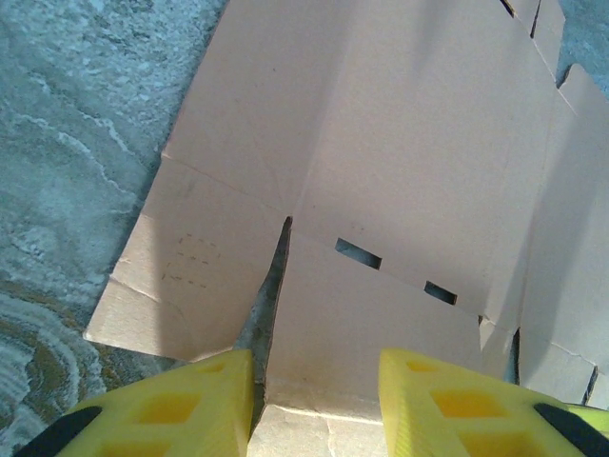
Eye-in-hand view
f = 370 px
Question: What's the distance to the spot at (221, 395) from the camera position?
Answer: 6.8 cm from the camera.

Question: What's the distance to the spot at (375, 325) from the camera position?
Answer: 12.4 cm from the camera.

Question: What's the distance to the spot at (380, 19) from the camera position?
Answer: 13.4 cm from the camera.

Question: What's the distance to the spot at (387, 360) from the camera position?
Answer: 8.3 cm from the camera.

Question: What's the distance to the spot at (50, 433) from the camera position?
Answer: 5.7 cm from the camera.

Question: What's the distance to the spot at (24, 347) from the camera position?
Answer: 7.5 cm from the camera.

